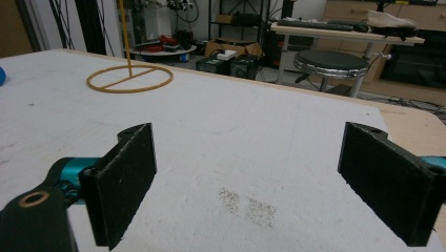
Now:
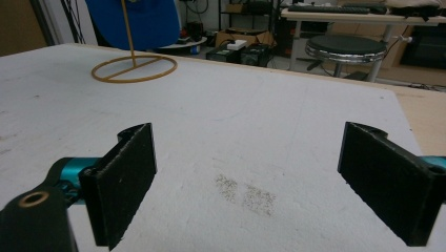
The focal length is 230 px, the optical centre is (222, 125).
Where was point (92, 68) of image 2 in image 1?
[87, 77]
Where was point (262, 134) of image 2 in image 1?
[260, 148]
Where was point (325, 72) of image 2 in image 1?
[312, 85]
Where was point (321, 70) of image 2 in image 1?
[307, 83]
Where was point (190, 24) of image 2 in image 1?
[180, 32]
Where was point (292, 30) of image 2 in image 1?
[280, 43]
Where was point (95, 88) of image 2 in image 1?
[91, 98]
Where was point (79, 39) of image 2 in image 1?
[68, 44]
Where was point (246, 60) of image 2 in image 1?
[236, 70]
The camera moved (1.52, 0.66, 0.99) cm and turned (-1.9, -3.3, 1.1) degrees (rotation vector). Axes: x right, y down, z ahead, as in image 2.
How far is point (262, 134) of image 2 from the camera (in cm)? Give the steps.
Same point in image 1: (260, 148)
Lens distortion: small
With the camera's turn undone = (260, 148) rotated by (1.9, 3.3, -1.1) degrees = (274, 140)
Shift in x = 274 - 262 = 12 px
Pixels from centre = 274 - 222 = 52 px
Depth = (focal length × move right - pixels from centre × move ahead) / shift = (230 × 1.52 - 52 × 0.99) / 12 = (349.6 - 51.48) / 12 = 298.12 / 12 = 24.8 cm
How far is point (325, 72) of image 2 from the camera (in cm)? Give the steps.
Same point in image 1: (312, 85)
Lens distortion: small
With the camera's turn undone = (312, 85) rotated by (1.9, 3.3, -1.1) degrees = (327, 74)
Shift in x = 327 - 325 = 2 px, too small to triangulate
Depth ≈ 228.8 cm
